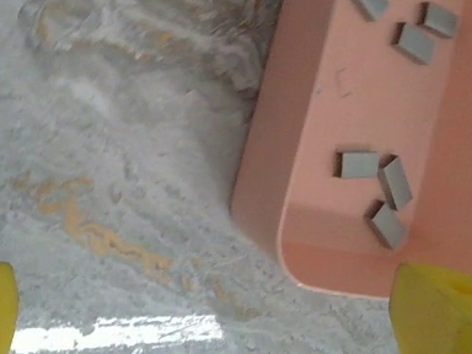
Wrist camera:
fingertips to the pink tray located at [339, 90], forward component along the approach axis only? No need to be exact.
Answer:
14 cm
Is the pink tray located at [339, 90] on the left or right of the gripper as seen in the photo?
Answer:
right
